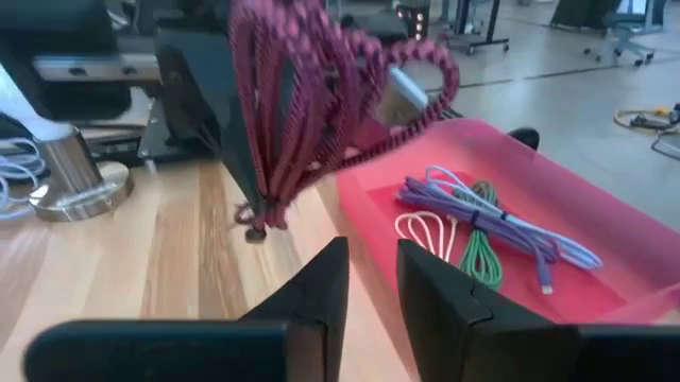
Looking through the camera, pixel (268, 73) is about 7.7 cm away.
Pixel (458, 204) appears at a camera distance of 33.7 cm.
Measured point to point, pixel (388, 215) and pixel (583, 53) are 518.8 cm apart.
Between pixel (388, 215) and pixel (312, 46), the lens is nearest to pixel (312, 46).
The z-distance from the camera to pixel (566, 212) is 32.1 cm.
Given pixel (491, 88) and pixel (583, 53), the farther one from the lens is pixel (583, 53).
